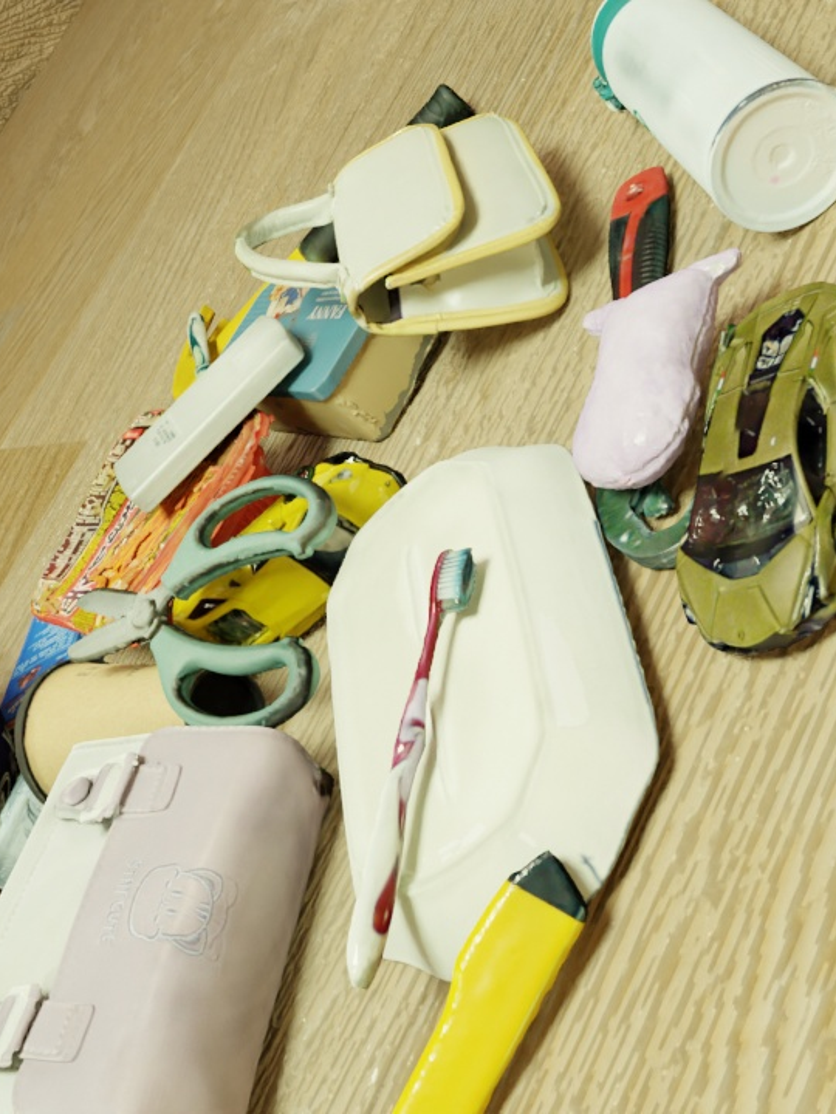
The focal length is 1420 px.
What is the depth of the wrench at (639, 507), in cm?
65.9
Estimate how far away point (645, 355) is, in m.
0.583
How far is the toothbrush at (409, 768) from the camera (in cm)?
55.6
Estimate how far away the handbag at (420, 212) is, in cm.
79.2
